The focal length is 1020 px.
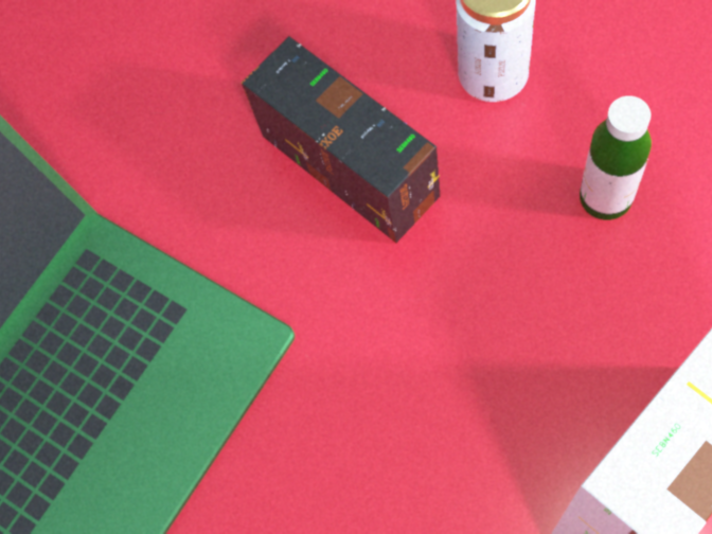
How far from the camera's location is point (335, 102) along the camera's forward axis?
82.9 cm

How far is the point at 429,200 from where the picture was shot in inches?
34.58

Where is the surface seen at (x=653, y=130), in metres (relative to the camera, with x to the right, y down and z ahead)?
(0.262, -0.120, 0.895)

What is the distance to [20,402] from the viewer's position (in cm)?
85.6

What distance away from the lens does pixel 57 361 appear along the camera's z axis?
866 mm

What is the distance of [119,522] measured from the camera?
0.811 m

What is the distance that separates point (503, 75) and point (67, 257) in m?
0.412

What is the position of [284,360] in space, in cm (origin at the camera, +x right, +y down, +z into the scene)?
(-6.0, 7.9, 85.7)

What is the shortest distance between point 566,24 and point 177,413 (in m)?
0.496

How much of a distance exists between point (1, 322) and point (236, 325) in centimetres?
20.1

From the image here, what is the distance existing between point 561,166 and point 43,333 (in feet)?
1.538

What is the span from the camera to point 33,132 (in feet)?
3.161

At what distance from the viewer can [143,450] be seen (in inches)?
32.68

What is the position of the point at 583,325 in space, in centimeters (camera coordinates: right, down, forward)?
(18.8, 4.9, 84.0)

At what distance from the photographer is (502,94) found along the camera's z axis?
906 mm

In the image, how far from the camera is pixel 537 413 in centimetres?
81.8

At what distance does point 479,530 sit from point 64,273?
415 mm
